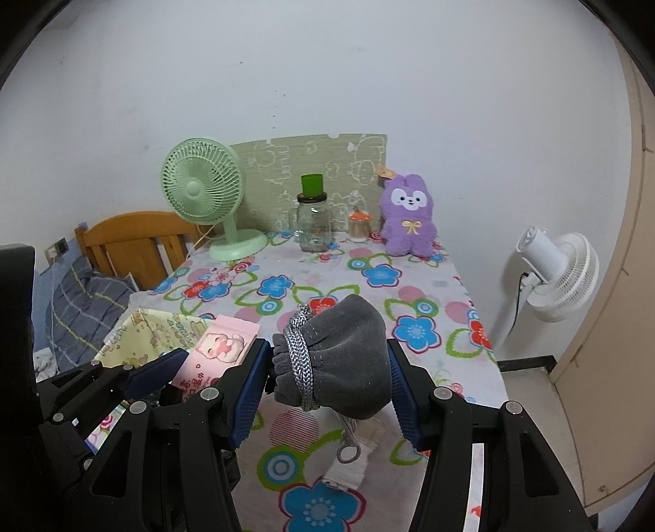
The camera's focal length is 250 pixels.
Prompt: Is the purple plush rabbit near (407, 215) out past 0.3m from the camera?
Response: yes

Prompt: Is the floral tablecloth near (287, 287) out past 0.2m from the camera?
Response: yes

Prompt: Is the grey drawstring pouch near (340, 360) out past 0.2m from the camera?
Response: no

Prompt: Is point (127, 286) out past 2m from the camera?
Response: no

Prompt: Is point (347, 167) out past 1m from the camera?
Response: no

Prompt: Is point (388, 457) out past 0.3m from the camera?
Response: no

